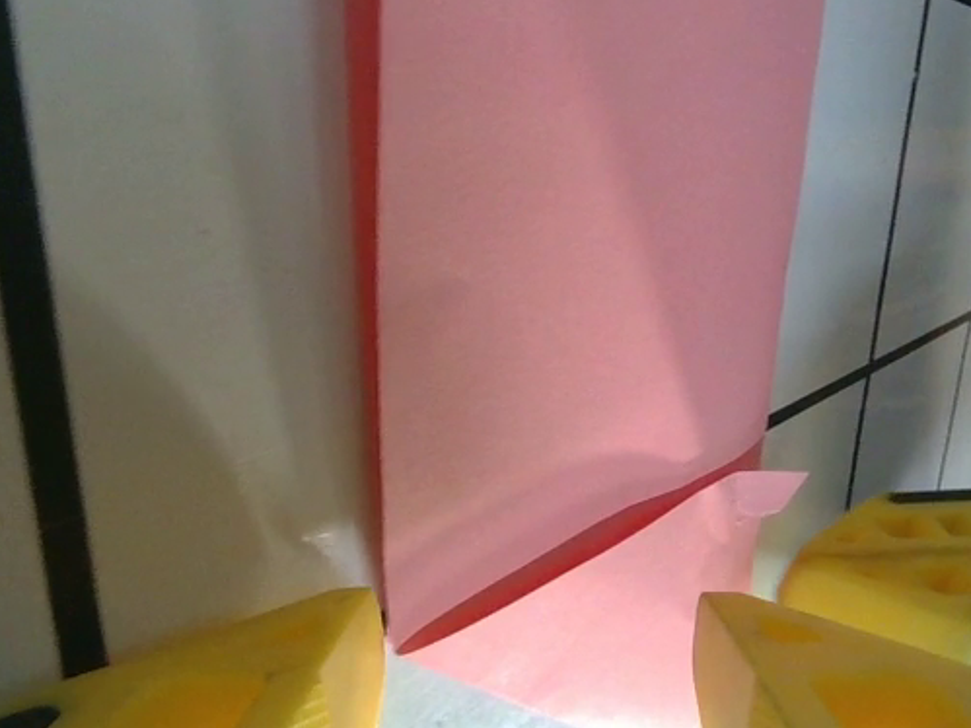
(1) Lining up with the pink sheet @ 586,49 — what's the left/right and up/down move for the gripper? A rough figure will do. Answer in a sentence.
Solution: Shift it 7 millimetres right and 62 millimetres up.
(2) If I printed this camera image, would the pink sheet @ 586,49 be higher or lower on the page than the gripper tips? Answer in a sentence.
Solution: The pink sheet @ 586,49 is higher in the camera image.
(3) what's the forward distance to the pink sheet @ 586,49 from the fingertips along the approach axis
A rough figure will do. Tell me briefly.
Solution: Around 43 millimetres forward.
